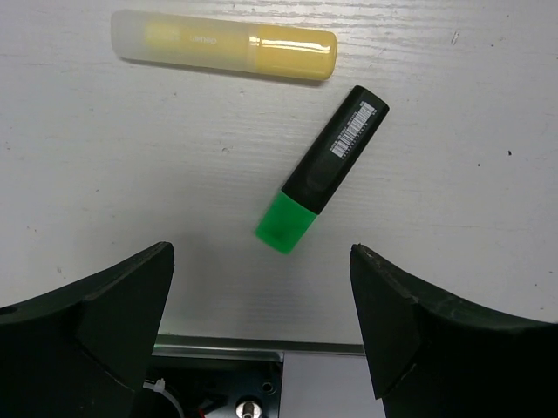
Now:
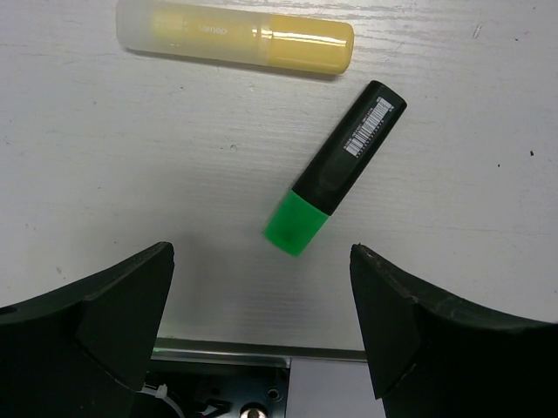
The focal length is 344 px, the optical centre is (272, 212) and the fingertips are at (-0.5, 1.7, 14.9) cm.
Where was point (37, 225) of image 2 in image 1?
[37, 227]
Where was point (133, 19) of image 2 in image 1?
[127, 30]
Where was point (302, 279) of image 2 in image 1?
[294, 276]
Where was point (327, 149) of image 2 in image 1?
[314, 151]
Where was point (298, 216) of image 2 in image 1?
[288, 215]
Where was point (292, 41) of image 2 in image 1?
[279, 49]
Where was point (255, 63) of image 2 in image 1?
[244, 70]
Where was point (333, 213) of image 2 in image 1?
[321, 212]
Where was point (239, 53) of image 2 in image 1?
[229, 61]
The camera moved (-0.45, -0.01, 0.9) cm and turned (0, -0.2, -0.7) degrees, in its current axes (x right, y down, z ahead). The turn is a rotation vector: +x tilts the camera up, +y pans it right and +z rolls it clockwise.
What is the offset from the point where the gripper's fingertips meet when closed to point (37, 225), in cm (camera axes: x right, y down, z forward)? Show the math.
Match in image 1: (37, 227)
Lens distortion: small
Without the rotation = (37, 227) rotated by (0, 0.2, 0.7) degrees = (39, 224)
Shift in x = 39 - 37 = 2 px, too small to triangulate
Estimated depth ≈ 21.1 cm
Right of the camera ≈ -14.7 cm
Down from the camera ≈ 0.8 cm
Offset = (right, down, depth) - fingertips = (-14.7, 0.8, 21.1) - (-0.5, 1.7, 14.9) = (-14.2, -0.9, 6.2) cm
Is that point where the fingertips would close? no
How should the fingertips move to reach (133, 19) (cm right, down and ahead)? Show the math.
Match in image 1: (127, 30)
Lens distortion: small
Without the rotation = (127, 30) rotated by (0, 0.2, 0.7) degrees = (131, 29)
Shift in y = 29 - 19 = 10 px
Pixels from centre = 29 - 212 = -183 px
Depth = (focal length * move down - pixels from centre * move ahead) / shift = (344 * (-0.01) - (-183) * 0.9) / 10 = (-3.44 - (-164.7)) / 10 = 161.26 / 10 = 16.1 cm
Right of the camera = (x - centre x) * depth / focal length = (133 - 272) * 16.1 / 344 = -6.5 cm
Down from the camera = (y - centre y) * depth / focal length = (19 - 212) * 16.1 / 344 = -9.0 cm
Offset = (right, down, depth) - fingertips = (-6.5, -9.0, 16.1) - (-0.5, 1.7, 14.9) = (-6.0, -10.7, 1.2) cm
Is that point where the fingertips would close? no
